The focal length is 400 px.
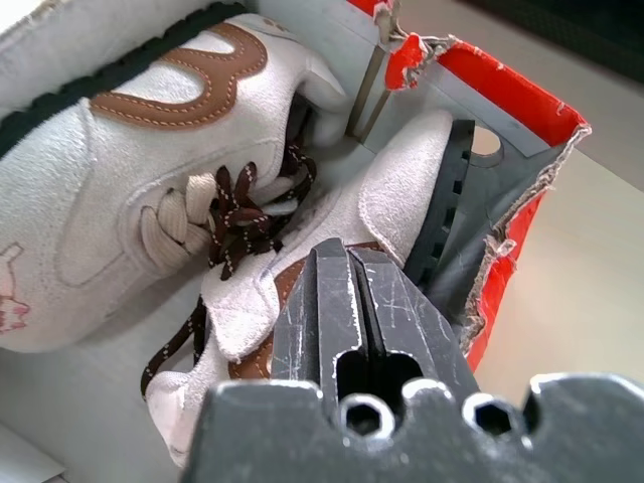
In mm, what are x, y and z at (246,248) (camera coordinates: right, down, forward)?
(-24, 2, 137)

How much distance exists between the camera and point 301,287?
7.9 cm

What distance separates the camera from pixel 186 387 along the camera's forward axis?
116 mm

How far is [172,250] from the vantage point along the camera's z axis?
13.0 cm

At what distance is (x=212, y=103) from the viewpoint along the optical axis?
0.115m

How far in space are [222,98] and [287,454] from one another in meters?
0.101

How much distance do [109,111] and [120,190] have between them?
0.021m

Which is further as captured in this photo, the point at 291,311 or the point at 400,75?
the point at 400,75

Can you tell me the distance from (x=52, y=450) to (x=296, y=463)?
0.451ft

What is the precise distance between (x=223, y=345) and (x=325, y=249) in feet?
0.147

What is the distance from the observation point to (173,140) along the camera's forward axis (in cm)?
11.0

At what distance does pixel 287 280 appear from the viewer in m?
0.123

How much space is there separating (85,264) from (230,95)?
6.4cm

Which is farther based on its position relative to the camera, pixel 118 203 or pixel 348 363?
pixel 118 203

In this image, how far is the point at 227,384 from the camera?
0.049 meters

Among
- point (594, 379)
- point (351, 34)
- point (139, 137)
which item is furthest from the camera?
point (351, 34)

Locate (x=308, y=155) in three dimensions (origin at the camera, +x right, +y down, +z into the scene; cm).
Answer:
(-0.4, -4.1, 18.9)

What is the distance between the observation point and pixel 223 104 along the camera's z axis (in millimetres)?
116

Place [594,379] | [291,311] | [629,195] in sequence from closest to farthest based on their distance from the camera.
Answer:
[594,379], [291,311], [629,195]

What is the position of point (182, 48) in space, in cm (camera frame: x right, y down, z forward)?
(-4.1, -5.9, 12.1)

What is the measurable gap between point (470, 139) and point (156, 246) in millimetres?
111

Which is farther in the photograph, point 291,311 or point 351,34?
point 351,34

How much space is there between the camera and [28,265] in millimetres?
100
